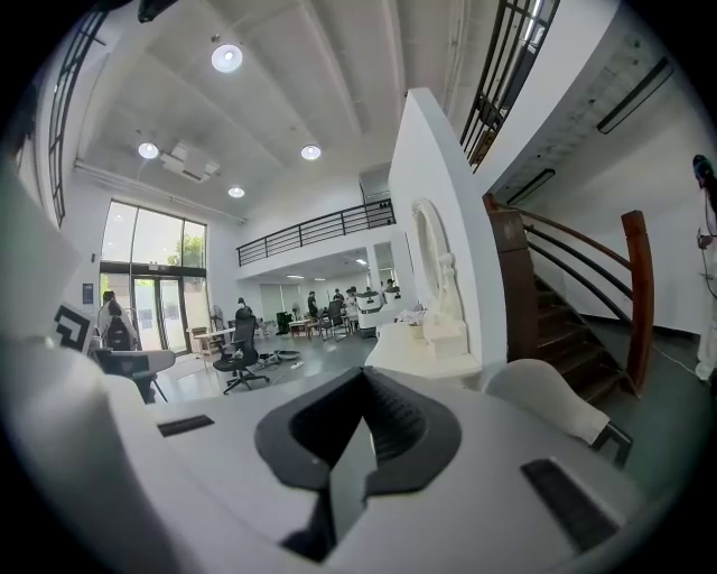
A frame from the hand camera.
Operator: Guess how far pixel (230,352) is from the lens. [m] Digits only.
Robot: 2.10
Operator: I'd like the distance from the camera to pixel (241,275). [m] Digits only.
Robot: 5.37
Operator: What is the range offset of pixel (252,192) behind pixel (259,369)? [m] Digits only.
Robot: 2.58
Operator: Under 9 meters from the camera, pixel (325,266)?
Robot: yes
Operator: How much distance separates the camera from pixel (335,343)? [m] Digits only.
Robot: 3.81
